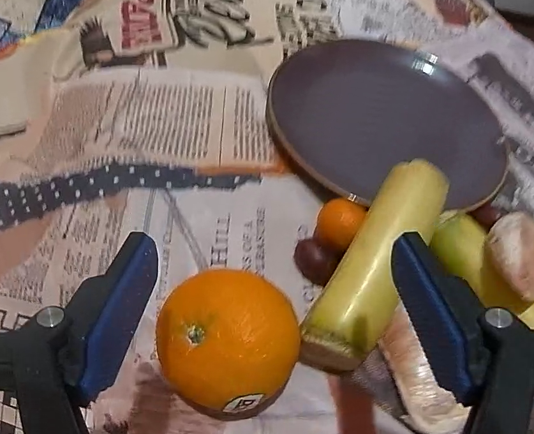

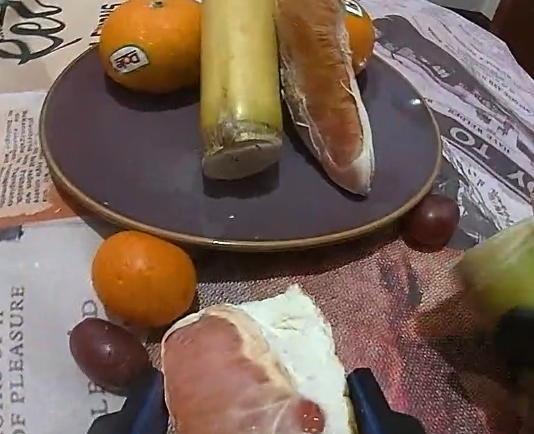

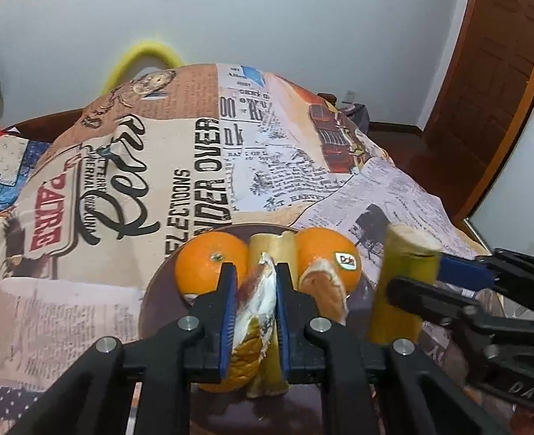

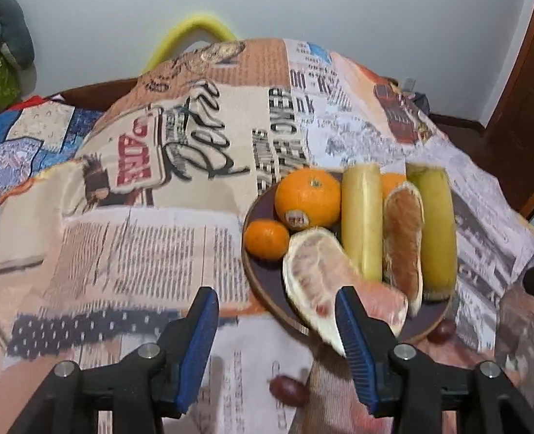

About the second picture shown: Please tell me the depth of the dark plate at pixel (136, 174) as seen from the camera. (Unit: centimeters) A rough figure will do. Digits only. 17
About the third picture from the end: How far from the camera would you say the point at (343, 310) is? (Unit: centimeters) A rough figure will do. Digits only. 14
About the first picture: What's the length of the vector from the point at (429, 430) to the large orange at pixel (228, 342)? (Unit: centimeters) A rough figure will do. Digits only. 11
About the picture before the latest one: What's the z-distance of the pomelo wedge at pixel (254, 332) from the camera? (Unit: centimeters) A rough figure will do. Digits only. 10
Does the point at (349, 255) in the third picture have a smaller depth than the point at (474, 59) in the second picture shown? yep
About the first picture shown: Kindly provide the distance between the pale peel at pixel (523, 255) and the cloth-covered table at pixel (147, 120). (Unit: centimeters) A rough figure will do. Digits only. 25
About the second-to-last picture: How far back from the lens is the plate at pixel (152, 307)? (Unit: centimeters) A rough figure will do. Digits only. 18
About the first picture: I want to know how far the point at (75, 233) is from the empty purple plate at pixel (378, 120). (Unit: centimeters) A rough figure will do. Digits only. 23
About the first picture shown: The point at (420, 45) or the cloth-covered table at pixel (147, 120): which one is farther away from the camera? point at (420, 45)
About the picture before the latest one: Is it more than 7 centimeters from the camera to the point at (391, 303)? yep
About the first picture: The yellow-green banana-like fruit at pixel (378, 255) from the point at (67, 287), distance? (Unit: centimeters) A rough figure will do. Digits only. 16
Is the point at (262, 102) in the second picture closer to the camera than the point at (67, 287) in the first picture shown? yep
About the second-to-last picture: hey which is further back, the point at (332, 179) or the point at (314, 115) point at (314, 115)
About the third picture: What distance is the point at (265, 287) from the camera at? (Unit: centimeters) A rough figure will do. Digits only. 10
